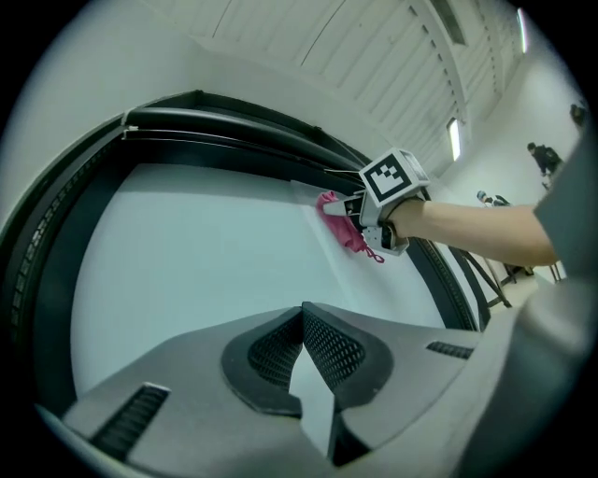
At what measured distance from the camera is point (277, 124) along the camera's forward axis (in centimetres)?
90.6

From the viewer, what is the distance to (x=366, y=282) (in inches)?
9.63

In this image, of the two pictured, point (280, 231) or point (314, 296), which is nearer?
point (314, 296)

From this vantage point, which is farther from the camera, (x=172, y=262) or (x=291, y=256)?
(x=291, y=256)

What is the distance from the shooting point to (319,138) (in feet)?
3.25

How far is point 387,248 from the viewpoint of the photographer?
0.21 m

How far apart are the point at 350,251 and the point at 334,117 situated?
53.63 inches

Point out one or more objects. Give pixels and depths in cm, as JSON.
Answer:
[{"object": "cloth", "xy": [342, 222], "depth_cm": 29.2}]

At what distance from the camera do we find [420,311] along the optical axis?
0.837ft

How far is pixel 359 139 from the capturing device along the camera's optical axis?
1.30 m

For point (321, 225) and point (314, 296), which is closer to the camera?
point (314, 296)

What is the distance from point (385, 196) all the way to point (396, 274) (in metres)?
0.24

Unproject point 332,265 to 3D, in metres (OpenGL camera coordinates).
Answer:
(0.053, -0.049, -0.236)

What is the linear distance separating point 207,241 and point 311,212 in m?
0.22

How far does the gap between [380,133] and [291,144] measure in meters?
1.76

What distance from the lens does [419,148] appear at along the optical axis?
168.1 cm

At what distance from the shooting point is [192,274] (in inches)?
5.21

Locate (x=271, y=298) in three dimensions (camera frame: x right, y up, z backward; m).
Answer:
(-0.035, -0.073, -0.158)
